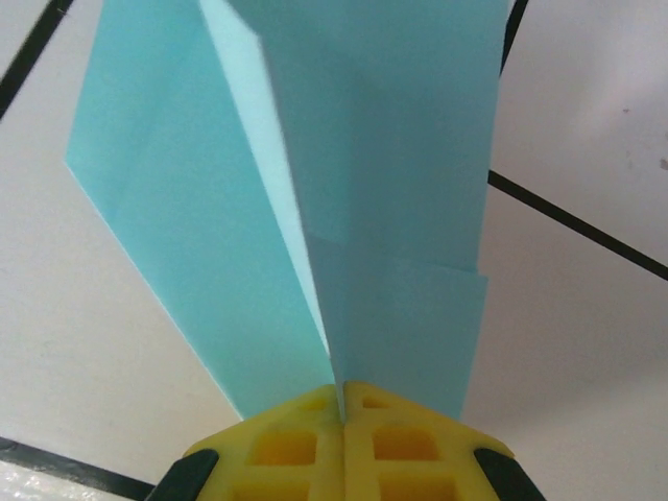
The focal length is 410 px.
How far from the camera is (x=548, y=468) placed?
109 millimetres

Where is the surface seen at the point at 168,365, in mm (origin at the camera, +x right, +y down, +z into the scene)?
(-36, 24, 89)

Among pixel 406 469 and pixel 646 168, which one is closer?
pixel 406 469

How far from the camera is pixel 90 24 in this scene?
9.0 cm

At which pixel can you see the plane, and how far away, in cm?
(365, 188), 9.9 cm

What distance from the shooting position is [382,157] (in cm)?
10.0

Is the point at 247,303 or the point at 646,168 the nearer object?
the point at 247,303

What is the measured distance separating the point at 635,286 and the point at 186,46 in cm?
13.8

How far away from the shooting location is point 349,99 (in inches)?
3.90

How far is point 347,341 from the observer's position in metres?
0.096

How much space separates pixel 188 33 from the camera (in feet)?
0.308

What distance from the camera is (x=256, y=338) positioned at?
0.301 feet

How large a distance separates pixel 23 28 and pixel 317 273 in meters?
0.082

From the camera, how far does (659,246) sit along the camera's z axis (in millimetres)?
124

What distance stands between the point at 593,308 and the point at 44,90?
0.485 feet

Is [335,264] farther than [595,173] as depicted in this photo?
No

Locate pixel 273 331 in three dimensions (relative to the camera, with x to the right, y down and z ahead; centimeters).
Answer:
(-1.3, 1.7, 9.3)

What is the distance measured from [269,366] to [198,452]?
0.029 m
